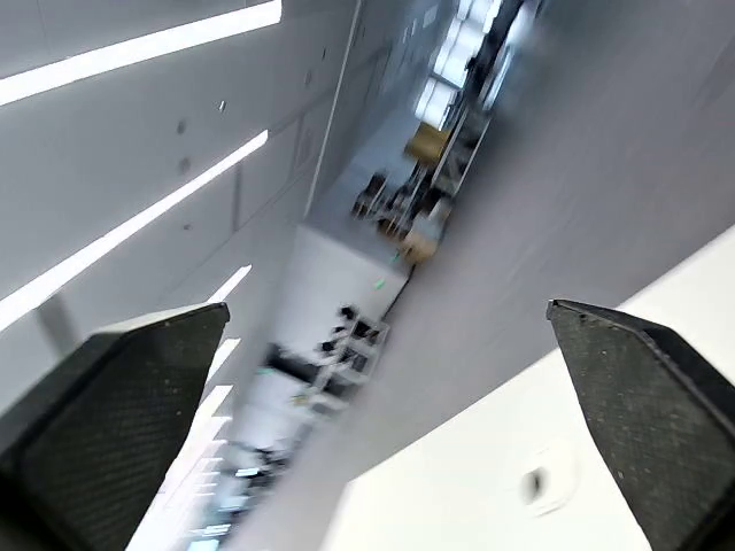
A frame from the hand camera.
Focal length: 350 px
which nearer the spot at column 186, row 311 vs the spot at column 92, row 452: the spot at column 92, row 452
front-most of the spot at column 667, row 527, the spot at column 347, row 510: the spot at column 667, row 527
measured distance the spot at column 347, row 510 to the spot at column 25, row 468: 848 millimeters
